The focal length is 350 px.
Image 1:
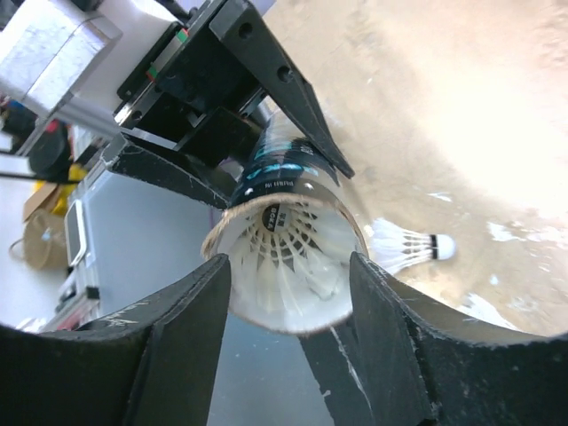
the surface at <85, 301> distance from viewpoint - 69.8 centimeters
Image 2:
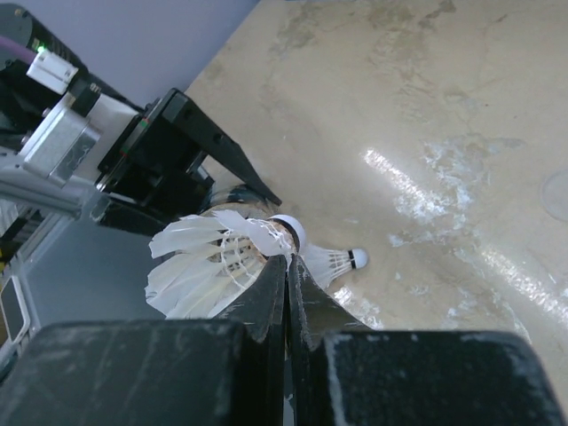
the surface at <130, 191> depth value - 28.2 centimeters
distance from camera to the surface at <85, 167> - 23.9 centimeters
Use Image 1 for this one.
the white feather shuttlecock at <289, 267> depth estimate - 17.0 centimeters
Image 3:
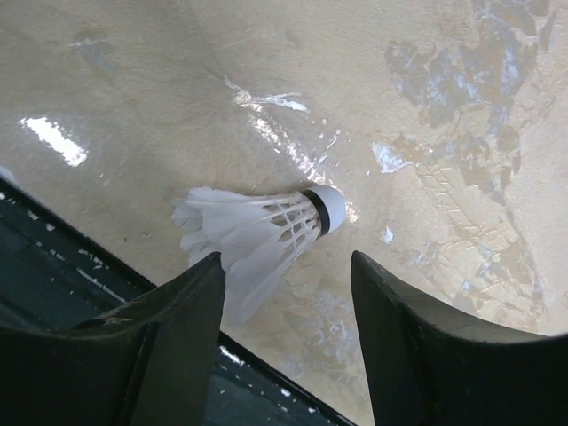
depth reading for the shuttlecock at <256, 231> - 14.6 centimeters
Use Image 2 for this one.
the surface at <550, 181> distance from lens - 40.7 centimeters
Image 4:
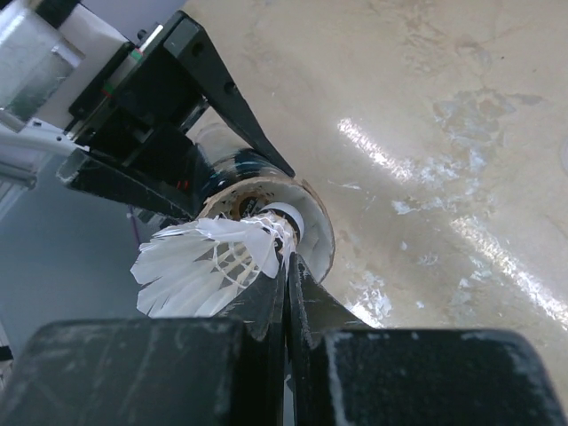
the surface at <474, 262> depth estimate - 39.1 centimeters
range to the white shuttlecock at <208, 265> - 14.8 centimeters
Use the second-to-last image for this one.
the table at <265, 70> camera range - 17.9 centimeters
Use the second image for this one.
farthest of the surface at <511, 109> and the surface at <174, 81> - the surface at <174, 81>
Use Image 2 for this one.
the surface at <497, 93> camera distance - 45.8 centimeters
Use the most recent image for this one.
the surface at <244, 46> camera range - 56.6 centimeters
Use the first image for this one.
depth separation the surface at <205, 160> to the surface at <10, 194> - 218.6 centimeters
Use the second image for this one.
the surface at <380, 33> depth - 56.2 centimeters
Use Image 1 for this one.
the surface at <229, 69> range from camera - 19.9 centimeters
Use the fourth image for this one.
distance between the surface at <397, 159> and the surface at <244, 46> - 32.0 centimeters
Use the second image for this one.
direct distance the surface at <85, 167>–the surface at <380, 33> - 50.8 centimeters
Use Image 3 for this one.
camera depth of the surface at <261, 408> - 21.1 centimeters
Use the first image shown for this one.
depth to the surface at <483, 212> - 35.6 centimeters
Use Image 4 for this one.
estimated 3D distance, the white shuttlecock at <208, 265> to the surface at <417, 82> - 41.2 centimeters
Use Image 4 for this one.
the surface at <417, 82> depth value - 45.0 centimeters
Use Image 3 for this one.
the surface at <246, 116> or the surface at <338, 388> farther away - the surface at <338, 388>
